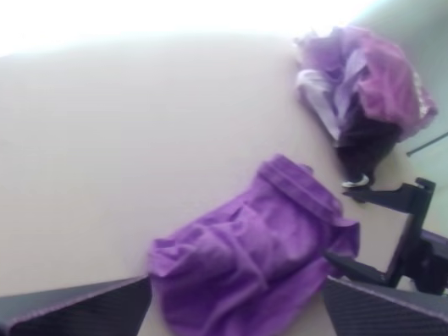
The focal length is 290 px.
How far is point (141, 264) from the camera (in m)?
0.293
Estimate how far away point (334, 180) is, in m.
0.507
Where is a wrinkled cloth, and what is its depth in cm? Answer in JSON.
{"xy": [240, 269], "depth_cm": 29.5}
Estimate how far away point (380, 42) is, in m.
0.421
